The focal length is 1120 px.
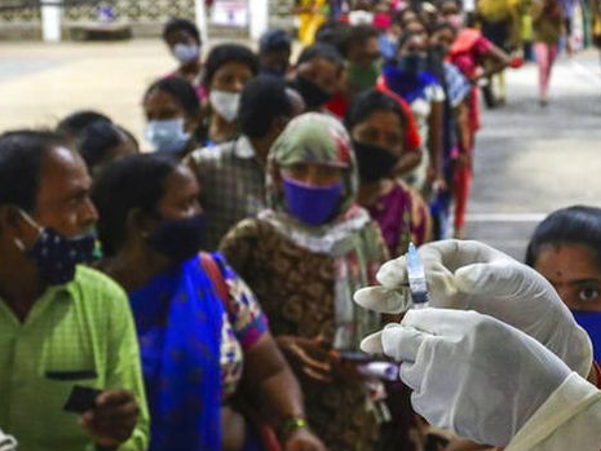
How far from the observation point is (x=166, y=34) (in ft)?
27.7

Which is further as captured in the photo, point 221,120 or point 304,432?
point 221,120

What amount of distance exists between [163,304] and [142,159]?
1.30 ft

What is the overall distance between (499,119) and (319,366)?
1125cm

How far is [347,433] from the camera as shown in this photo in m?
3.40

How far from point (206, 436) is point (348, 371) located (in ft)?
2.00

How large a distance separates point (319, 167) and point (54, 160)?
3.06 feet

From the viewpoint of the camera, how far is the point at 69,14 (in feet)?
87.4

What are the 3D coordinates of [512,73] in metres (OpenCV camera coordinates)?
(3.89, -2.80, 20.28)

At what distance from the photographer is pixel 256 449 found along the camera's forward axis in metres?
3.12

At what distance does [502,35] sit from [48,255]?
49.1 ft

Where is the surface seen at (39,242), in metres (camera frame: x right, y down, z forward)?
(-0.59, 0.04, 2.62)

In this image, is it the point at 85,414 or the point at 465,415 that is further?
the point at 85,414

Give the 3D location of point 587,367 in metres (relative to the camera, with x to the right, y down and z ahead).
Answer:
(0.38, 0.19, 1.44)

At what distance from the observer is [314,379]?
3.33 meters

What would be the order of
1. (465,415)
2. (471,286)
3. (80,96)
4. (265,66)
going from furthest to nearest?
1. (80,96)
2. (265,66)
3. (471,286)
4. (465,415)

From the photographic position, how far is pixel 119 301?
2692mm

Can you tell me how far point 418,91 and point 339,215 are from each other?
10.8 feet

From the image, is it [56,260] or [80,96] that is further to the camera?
[80,96]

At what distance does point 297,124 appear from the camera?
3.46 meters

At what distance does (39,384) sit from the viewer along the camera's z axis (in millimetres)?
2566

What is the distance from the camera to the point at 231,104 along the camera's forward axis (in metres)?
5.73

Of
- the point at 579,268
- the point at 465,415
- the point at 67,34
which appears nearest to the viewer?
the point at 465,415
